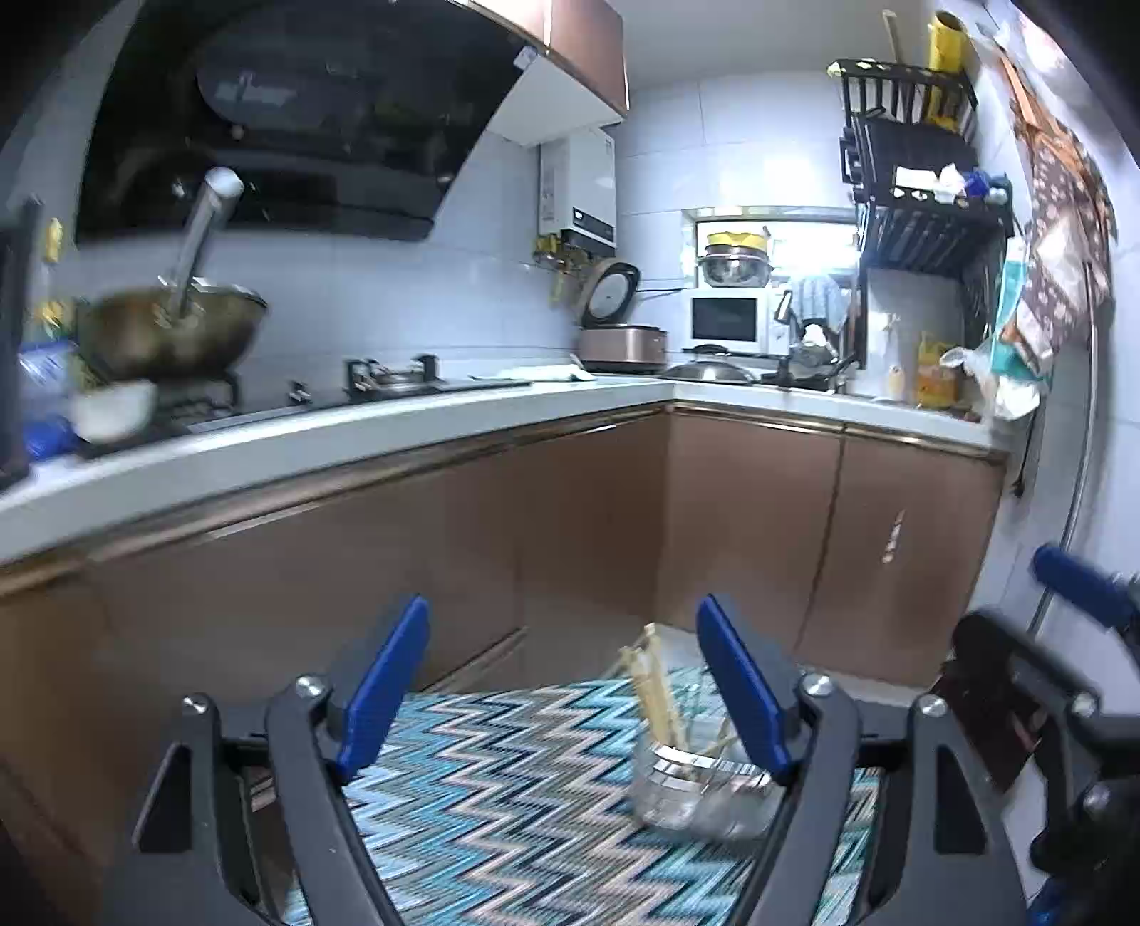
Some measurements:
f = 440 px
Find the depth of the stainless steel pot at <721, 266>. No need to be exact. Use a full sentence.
The z-distance from the camera to the stainless steel pot at <721, 266> is 1.41 meters.
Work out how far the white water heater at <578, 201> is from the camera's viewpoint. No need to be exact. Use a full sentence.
Seen from the camera, the white water heater at <578, 201> lies at a depth of 1.30 meters.
